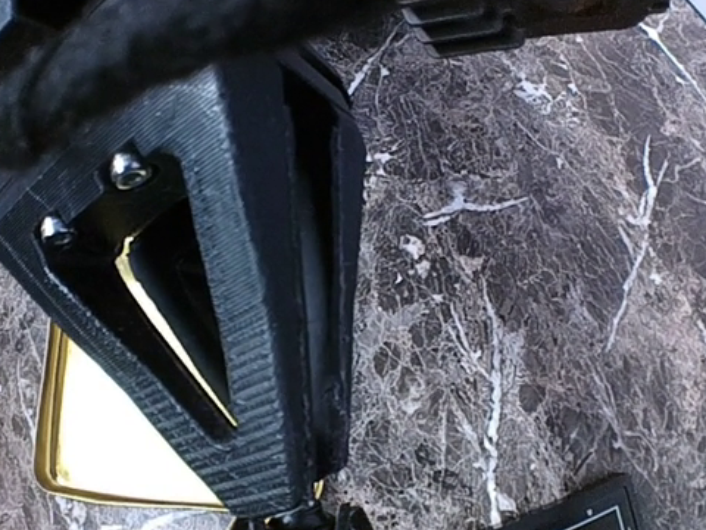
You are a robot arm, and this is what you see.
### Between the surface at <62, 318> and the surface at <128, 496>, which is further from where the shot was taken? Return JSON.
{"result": "surface at <128, 496>"}

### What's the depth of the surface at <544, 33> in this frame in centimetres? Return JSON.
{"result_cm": 9.7}

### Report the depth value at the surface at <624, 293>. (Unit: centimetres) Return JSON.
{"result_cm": 28.3}

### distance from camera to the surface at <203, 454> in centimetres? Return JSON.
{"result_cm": 8.3}

